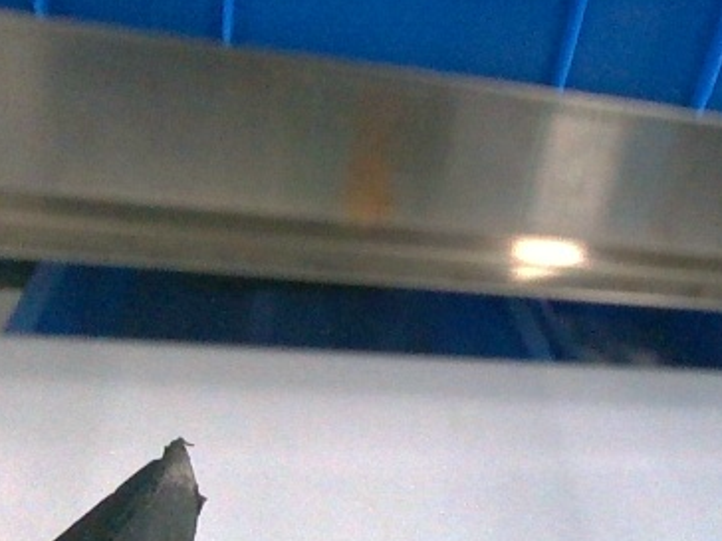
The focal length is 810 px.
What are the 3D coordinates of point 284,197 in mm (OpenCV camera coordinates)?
(-31, -31, 342)

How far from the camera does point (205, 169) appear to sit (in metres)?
0.332

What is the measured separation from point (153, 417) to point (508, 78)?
230mm

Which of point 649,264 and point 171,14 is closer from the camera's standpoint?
point 171,14

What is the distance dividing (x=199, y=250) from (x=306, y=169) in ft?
0.206

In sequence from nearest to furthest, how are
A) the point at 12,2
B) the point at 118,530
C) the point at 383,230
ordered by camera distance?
the point at 118,530
the point at 12,2
the point at 383,230

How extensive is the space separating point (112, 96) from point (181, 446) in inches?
9.73

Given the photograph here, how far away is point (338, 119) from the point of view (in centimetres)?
32.3

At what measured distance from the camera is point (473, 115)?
326mm

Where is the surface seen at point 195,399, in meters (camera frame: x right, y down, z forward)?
(-0.082, 0.065, 0.408)

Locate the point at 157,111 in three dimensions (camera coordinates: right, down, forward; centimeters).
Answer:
(-7.7, -6.1, 31.8)

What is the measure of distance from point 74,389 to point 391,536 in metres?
0.172

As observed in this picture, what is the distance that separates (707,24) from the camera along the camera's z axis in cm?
32.0

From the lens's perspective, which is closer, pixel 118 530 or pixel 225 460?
pixel 118 530

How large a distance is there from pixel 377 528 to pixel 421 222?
141 mm

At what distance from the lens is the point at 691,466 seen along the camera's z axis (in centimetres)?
41.4

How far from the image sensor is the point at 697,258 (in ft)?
1.244

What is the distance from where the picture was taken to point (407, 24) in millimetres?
315

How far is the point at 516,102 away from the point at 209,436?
21.3 cm

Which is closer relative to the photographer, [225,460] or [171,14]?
[171,14]

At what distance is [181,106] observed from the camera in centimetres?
31.7

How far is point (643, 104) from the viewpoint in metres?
0.335

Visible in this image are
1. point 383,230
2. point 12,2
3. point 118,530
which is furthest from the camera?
point 383,230
